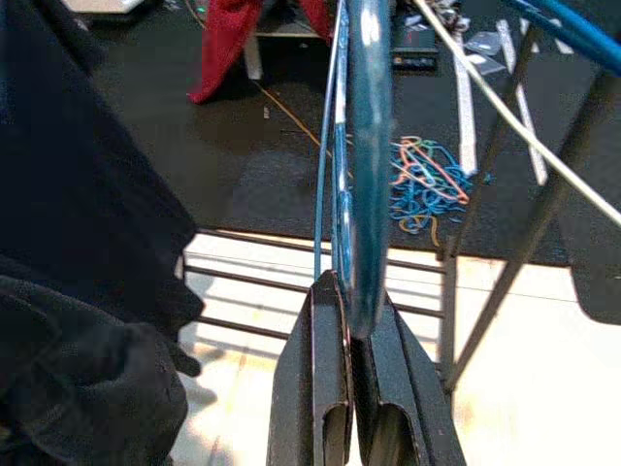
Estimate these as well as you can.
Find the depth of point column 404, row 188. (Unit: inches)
46.4in
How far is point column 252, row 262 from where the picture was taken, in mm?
1076mm
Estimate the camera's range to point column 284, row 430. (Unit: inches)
2.6in
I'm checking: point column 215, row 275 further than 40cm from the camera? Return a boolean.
true
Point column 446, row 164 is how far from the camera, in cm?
124.5cm
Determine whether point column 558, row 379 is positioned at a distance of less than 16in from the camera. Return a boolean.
false
